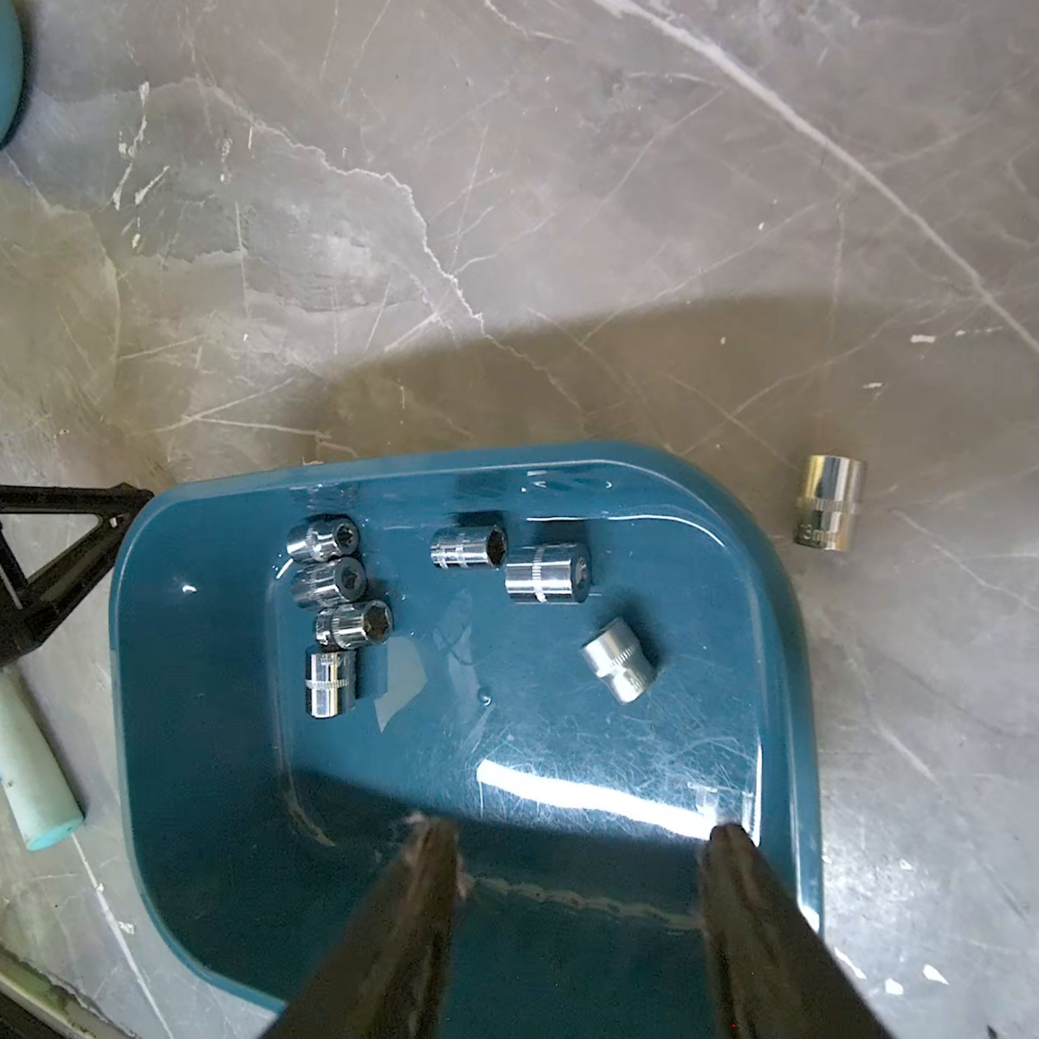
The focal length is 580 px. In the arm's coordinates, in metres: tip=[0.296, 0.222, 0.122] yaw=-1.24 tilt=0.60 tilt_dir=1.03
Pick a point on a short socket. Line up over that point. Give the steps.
Short socket: at (351, 625)
Where the gripper would land: (697, 675)
Offset right in the picture ≈ -0.134 m
Offset up in the picture ≈ 0.008 m
Picture right, in the arm's axes = (cos(yaw), sin(yaw)) = (cos(-1.24), sin(-1.24)) = (0.325, -0.946)
Picture up, in the arm's axes = (-sin(yaw), cos(yaw)) = (0.946, 0.325)
Move = offset right × picture right + offset up × picture up = -0.134 × (0.325, -0.946) + 0.008 × (0.946, 0.325) = (-0.036, 0.129) m
Goal = tip + move = (0.296, 0.222) + (-0.036, 0.129) = (0.260, 0.351) m
Distance to move = √((-0.036)² + 0.129²) = 0.134 m
Lined up before moving (within 0.02 m)? 0.134 ≥ 0.02, so no
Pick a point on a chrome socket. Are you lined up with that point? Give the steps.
Chrome socket: at (547, 571)
Where the gripper would land: (697, 675)
Offset right in the picture ≈ -0.047 m
Offset up in the picture ≈ 0.032 m
Picture right, in the arm's axes = (cos(yaw), sin(yaw)) = (cos(-1.24), sin(-1.24)) = (0.325, -0.946)
Picture up, in the arm's axes = (-sin(yaw), cos(yaw)) = (0.946, 0.325)
Move = offset right × picture right + offset up × picture up = -0.047 × (0.325, -0.946) + 0.032 × (0.946, 0.325) = (0.015, 0.055) m
Goal = tip + move = (0.296, 0.222) + (0.015, 0.055) = (0.311, 0.277) m
Distance to move = √(0.015² + 0.055²) = 0.057 m
Lined up (within 0.02 m)? 0.057 ≥ 0.02, so no
